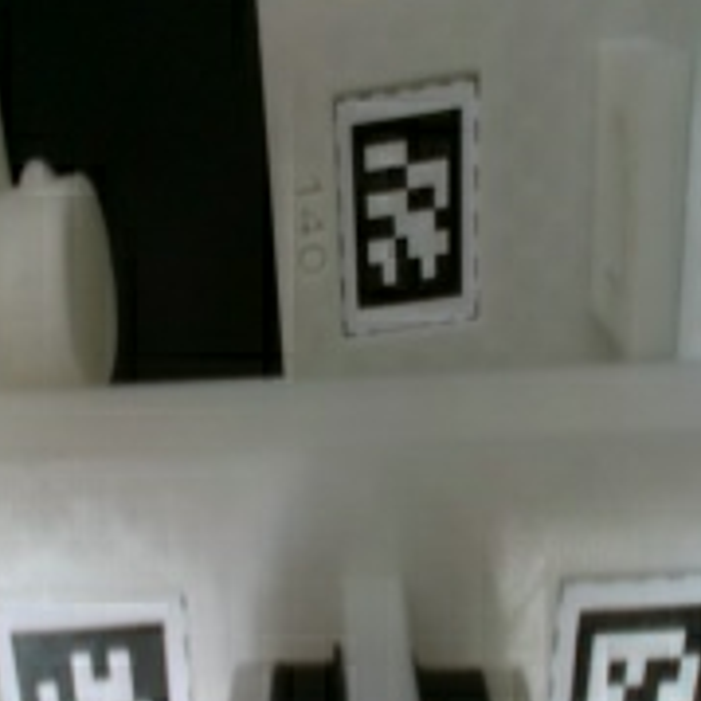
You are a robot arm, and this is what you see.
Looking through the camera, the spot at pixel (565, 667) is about 3 in away.
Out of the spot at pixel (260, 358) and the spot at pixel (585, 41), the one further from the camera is the spot at pixel (260, 358).
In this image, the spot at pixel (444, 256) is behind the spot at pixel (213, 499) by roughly 2 in.
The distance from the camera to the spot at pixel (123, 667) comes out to 3 in.
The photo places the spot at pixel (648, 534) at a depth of 3 in.
